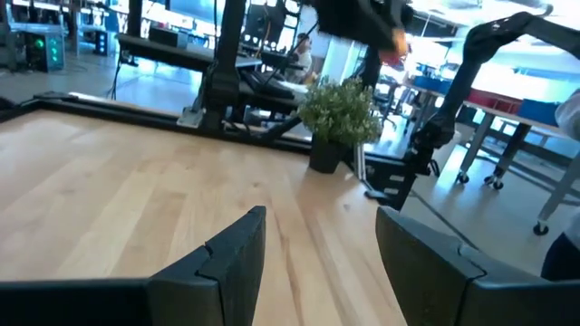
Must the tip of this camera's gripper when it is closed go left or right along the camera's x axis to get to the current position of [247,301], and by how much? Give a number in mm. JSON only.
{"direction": "left", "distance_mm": 22}

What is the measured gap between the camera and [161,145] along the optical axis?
1.990ft

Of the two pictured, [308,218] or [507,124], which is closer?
[308,218]

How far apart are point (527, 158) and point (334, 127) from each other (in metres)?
4.51

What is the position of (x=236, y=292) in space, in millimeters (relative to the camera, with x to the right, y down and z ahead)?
(-14, 31, 71)

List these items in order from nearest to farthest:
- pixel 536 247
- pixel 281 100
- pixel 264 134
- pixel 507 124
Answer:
pixel 264 134, pixel 281 100, pixel 536 247, pixel 507 124

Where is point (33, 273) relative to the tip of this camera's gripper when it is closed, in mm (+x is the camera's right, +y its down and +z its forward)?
(-251, 81, 160)

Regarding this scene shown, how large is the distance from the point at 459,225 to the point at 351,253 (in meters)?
2.77

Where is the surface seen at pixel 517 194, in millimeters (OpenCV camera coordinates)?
(3079, 386, 3961)

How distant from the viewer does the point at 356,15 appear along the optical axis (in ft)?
0.90

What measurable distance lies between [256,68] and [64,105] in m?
0.98

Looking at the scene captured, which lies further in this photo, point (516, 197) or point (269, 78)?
point (516, 197)

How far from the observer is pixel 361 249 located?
43.7 centimetres

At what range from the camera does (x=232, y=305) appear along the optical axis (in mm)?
68

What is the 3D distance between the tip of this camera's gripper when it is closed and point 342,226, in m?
0.39

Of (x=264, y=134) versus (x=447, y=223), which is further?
(x=447, y=223)

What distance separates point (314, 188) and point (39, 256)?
0.43 metres

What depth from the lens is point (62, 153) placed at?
0.48m

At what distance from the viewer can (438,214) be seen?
2.83 meters

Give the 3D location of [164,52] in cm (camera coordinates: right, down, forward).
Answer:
(-47.8, -42.7, 109.1)

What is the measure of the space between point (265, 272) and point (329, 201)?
0.24 metres

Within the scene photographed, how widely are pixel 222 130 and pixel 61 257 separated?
0.48 meters

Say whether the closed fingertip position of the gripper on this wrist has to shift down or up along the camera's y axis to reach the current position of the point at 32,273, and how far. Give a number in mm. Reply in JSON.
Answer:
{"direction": "down", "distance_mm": 81}

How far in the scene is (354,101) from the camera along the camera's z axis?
600 millimetres

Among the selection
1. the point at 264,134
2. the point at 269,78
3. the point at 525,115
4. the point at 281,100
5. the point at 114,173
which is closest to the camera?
the point at 114,173

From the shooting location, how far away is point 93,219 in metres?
0.35

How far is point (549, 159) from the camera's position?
365.7 cm
